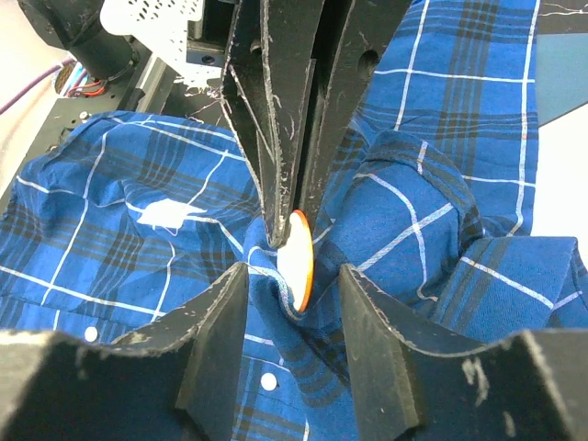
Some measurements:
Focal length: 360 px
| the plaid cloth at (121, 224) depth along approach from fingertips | 15.7 centimeters |
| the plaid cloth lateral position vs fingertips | Left by 17.9 centimeters |
